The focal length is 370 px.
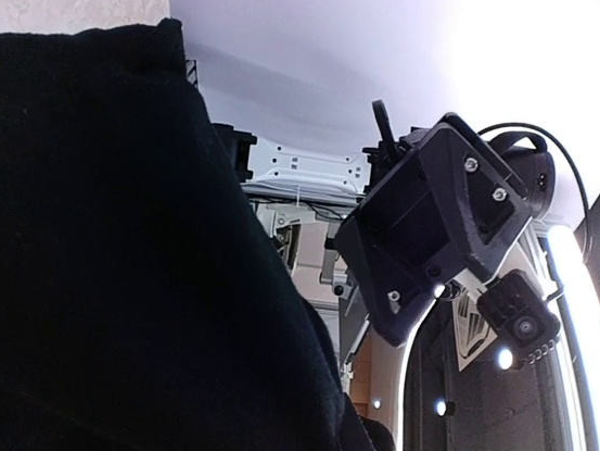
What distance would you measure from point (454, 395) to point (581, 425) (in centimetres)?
329.2

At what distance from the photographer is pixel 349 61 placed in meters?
0.600

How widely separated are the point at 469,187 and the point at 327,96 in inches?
20.94

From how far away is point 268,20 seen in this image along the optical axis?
55.7 cm

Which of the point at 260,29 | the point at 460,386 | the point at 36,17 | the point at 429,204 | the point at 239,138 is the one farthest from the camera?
the point at 460,386

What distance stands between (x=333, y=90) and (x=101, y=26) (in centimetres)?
41.6

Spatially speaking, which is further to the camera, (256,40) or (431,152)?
(256,40)

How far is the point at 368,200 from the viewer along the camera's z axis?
0.201 metres

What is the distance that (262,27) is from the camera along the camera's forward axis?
56.9 cm

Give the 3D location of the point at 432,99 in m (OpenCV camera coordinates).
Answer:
(0.237, -0.224, 0.627)

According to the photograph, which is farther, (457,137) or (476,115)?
(476,115)

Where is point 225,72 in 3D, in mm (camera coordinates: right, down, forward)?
(-136, -276, 642)

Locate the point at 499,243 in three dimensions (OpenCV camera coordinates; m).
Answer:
(0.079, 0.008, 0.137)

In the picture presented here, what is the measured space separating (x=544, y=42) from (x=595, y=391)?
589 millimetres

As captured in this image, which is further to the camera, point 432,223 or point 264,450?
point 432,223

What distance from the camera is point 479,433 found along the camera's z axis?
2.965 meters

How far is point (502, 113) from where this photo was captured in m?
0.620

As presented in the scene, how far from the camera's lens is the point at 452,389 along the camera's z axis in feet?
10.877

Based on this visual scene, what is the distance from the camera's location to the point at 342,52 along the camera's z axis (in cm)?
58.8

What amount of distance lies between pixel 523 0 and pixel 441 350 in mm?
3844

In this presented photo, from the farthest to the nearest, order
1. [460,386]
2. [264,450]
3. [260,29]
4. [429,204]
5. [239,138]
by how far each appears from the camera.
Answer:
[460,386] → [260,29] → [239,138] → [429,204] → [264,450]

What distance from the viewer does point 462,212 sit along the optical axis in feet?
0.436

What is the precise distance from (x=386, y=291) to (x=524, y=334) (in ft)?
0.331
